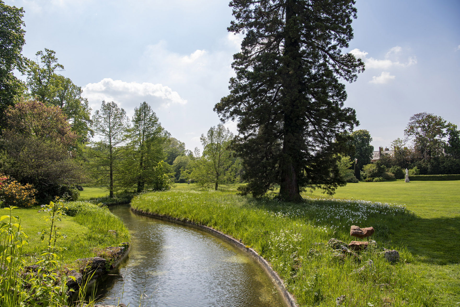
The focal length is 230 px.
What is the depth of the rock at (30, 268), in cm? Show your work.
Endpoints: (24, 268), (39, 265)
Actual size ≈ 29.2 cm
Size in pixels = √((39 − 24)² + (268 − 265)²) = 15 px
Depth = focal length × actual size ÷ size in pixels = 230 × 29.2 ÷ 15 = 447.7 cm
